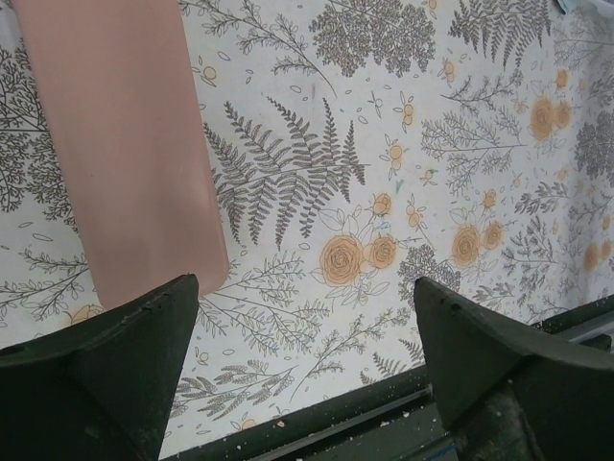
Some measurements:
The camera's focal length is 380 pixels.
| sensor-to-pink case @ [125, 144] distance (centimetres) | 17.9 |
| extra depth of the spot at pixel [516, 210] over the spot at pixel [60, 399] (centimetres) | 33.1 |
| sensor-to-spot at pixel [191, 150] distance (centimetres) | 19.5 |
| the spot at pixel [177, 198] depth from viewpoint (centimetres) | 19.4 |
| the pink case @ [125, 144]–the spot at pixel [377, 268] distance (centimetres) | 20.9 |
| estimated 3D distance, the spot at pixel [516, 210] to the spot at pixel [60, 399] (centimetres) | 42.9 |
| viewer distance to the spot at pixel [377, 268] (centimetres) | 31.0 |
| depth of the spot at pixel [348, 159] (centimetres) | 28.2 |
